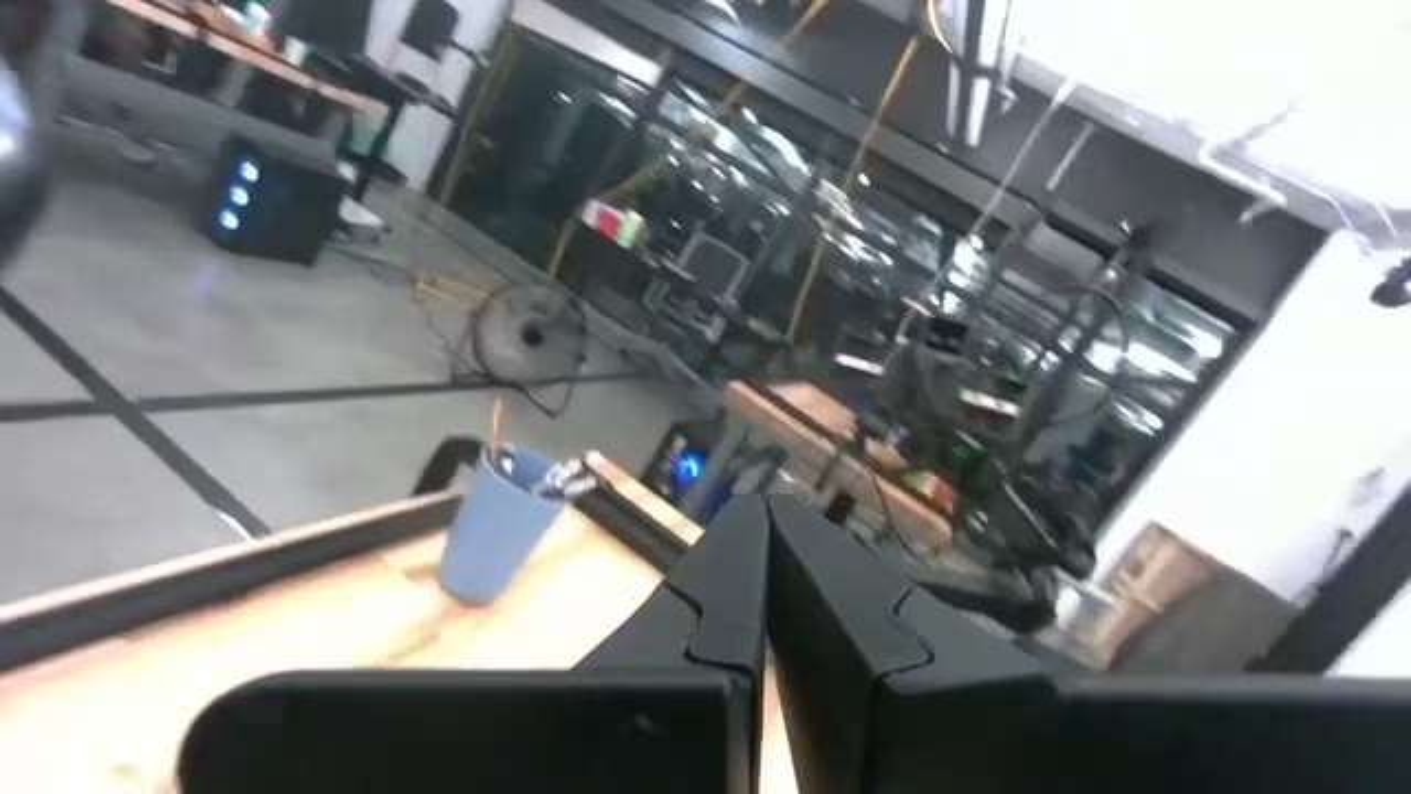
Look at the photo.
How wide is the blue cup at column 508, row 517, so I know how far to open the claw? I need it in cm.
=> 7.0 centimeters
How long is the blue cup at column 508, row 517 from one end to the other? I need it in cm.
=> 13.8 centimeters
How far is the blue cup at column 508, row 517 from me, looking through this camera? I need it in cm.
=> 56.9 centimeters
